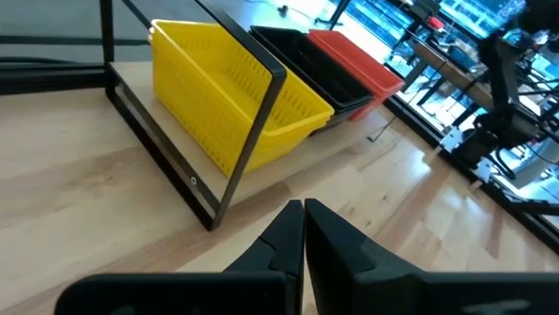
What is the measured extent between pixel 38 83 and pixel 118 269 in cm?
20.7

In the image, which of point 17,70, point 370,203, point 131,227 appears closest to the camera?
point 131,227

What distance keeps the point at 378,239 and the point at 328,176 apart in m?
0.11

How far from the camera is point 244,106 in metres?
0.35

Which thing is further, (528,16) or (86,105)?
(528,16)

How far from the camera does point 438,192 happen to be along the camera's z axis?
56.1 cm

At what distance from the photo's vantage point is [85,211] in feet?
0.79

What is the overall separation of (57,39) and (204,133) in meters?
1.90

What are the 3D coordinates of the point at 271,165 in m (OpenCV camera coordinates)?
(-0.008, 0.008, 0.336)

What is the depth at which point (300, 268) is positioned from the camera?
0.204ft

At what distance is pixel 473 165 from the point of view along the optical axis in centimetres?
68.0

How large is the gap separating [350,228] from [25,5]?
7.750ft

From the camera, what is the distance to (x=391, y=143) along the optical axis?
2.021 ft

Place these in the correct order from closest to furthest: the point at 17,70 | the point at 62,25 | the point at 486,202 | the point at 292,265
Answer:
the point at 292,265
the point at 17,70
the point at 486,202
the point at 62,25

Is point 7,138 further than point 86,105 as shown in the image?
No

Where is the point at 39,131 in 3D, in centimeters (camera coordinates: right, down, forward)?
(-21.7, -2.4, 26.9)

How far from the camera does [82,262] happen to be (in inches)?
8.50

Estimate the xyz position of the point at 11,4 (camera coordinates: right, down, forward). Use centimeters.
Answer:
(-148.8, -85.1, 165.9)

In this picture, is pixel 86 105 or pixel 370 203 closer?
pixel 86 105

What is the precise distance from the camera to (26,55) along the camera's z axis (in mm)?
1454

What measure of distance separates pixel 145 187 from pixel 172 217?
40 millimetres

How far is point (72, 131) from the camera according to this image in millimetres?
285

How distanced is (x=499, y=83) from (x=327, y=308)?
77.4 centimetres
